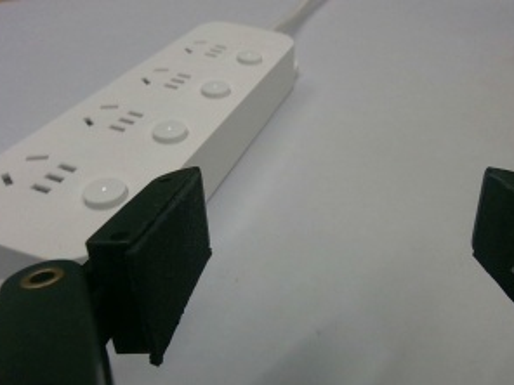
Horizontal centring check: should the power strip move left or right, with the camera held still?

right

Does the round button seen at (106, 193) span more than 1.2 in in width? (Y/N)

N

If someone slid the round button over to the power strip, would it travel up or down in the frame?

up

